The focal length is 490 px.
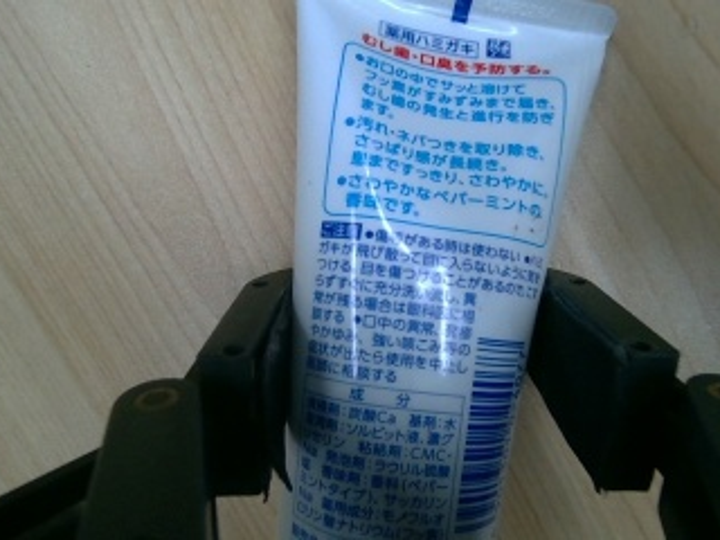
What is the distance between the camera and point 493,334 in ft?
0.249

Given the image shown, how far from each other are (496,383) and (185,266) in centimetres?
7.1

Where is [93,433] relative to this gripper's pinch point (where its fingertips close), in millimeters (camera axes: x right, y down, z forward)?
(-74, 31, 3)

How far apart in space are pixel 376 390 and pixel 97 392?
7.4cm

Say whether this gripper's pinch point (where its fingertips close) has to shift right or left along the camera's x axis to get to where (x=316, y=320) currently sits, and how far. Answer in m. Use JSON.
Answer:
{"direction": "left", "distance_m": 0.019}

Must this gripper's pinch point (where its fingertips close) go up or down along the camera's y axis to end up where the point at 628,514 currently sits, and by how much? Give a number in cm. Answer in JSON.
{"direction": "down", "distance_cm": 5.1}

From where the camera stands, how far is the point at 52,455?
116 mm

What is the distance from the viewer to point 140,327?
0.365 feet

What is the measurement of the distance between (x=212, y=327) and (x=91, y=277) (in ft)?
0.095

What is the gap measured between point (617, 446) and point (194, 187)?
0.093 meters

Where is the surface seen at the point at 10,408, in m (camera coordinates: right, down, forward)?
(-0.081, 0.032, 0.114)

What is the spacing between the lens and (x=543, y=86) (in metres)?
0.077

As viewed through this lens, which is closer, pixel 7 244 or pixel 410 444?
pixel 410 444

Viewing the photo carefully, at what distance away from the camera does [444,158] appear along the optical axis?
0.246ft

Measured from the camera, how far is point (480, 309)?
0.075 m

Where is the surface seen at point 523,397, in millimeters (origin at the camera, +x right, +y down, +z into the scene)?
(36, 28, 108)

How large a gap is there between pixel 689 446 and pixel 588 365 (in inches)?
0.64

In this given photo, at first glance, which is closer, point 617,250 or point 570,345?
point 570,345

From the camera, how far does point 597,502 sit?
11.3 centimetres

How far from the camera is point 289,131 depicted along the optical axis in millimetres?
106

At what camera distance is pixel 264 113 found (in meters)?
0.105

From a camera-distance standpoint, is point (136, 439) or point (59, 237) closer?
point (136, 439)

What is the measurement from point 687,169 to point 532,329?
58mm

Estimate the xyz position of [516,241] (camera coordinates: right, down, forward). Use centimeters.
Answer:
(2.5, -0.4, 7.6)

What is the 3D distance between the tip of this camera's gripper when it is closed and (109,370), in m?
0.071
